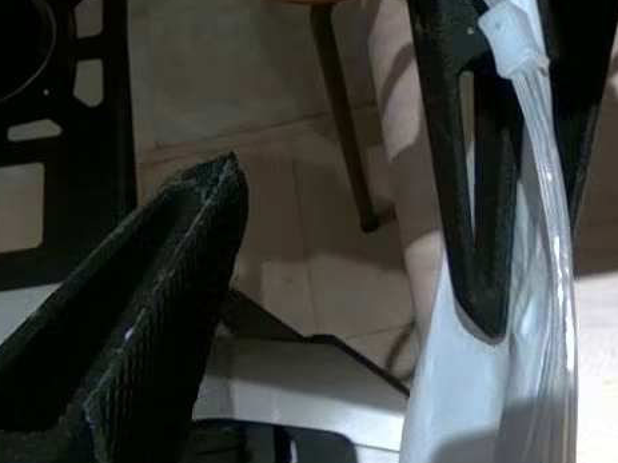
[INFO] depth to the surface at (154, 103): 131 cm
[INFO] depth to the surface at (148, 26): 137 cm
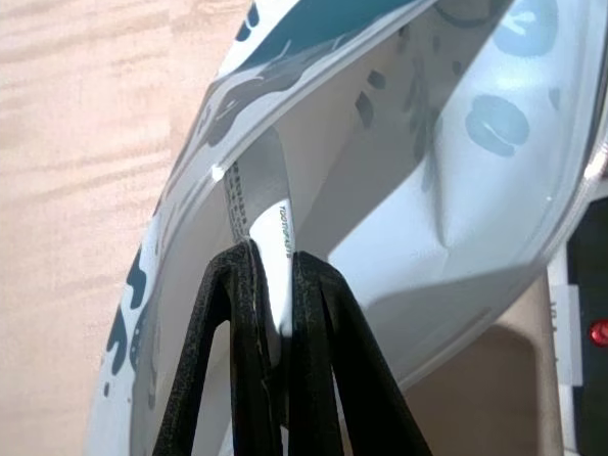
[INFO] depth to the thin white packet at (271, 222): 13 cm
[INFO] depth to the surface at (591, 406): 70 cm
